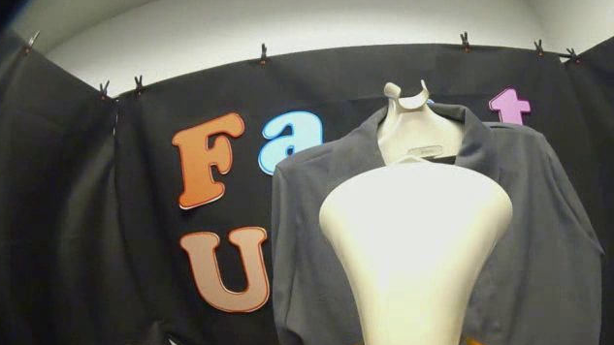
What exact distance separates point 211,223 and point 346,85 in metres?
0.741

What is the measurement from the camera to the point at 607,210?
850 mm

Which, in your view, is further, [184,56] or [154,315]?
[184,56]

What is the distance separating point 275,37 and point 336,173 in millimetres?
1399

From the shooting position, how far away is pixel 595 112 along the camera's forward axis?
3.084 ft

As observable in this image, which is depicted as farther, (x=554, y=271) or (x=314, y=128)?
(x=314, y=128)

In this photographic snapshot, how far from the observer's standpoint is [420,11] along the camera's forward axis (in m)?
1.578

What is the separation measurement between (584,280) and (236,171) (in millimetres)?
1059

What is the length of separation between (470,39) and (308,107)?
32.31 inches

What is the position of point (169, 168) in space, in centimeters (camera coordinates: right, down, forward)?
(-54.8, -3.7, 116.7)

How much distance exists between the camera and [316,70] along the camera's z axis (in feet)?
3.900

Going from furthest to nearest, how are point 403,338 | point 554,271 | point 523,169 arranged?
point 523,169
point 554,271
point 403,338

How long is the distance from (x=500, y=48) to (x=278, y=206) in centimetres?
130.2

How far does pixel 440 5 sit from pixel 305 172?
1.827 m

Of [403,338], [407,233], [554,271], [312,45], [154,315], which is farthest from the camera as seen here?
[312,45]

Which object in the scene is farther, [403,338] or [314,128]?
[314,128]

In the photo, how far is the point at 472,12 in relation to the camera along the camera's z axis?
157.0 centimetres

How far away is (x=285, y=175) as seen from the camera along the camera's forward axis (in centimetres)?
43.8

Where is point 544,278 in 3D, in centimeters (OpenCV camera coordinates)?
(30.4, 15.8, 30.7)

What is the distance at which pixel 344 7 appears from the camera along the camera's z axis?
1.596 metres

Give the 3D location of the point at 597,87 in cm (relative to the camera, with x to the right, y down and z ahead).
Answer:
(121.1, -51.2, 92.3)

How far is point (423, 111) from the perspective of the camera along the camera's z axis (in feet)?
1.412

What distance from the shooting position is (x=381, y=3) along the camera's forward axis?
5.258 feet
